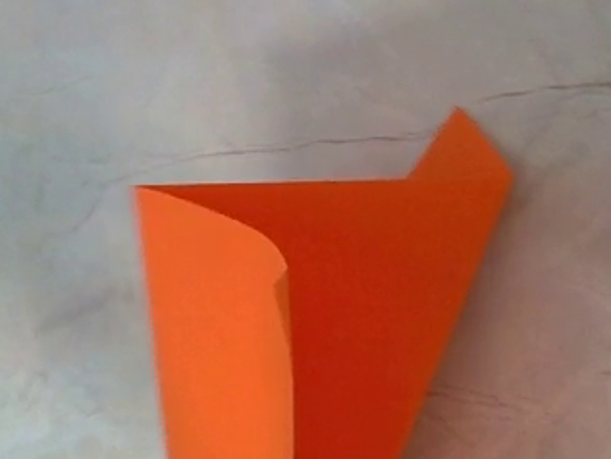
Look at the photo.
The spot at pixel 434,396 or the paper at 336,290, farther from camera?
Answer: The spot at pixel 434,396
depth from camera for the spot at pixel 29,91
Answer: 10.5 inches
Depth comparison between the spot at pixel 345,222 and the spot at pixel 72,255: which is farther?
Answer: The spot at pixel 72,255
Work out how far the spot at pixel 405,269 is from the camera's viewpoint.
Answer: 5.3 inches
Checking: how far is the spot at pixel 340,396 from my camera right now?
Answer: 5.2 inches
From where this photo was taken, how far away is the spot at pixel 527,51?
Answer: 5.4 inches
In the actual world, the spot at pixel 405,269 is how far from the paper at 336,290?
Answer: 0.5 inches
